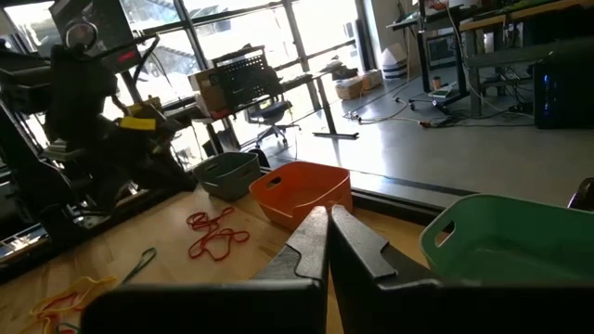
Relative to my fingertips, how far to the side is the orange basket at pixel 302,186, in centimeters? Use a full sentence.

Lining my fingers up with the orange basket at pixel 302,186 takes a sideways move of 1.3 cm to the left.

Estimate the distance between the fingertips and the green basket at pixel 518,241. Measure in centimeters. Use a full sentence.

The Euclidean distance from the gripper fingertips to the green basket at pixel 518,241 is 25.4 cm.

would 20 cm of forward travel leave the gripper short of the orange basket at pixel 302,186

yes

